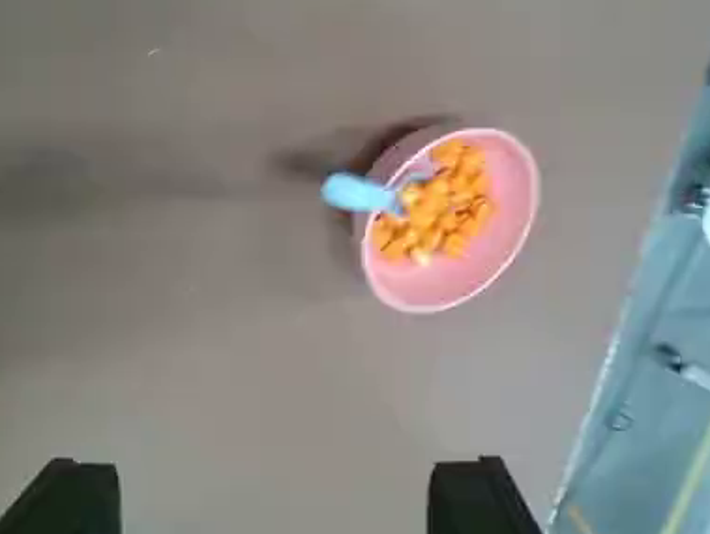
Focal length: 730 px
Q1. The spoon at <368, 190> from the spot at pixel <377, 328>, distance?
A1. 202 millimeters

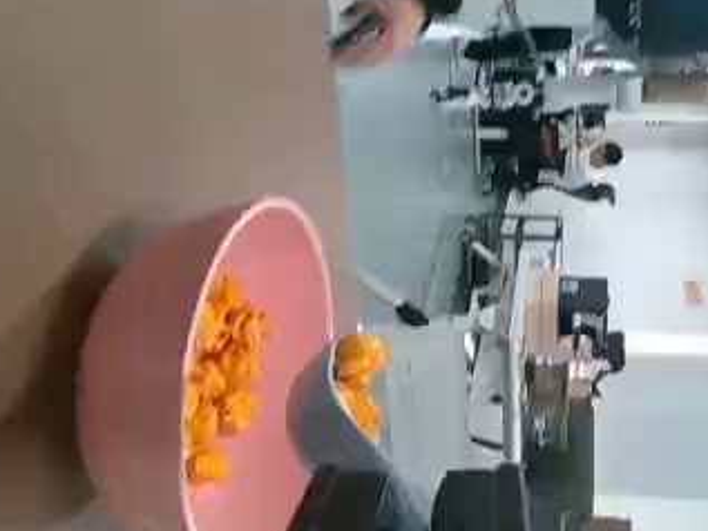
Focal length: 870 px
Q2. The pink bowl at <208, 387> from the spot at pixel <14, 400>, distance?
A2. 89 millimeters

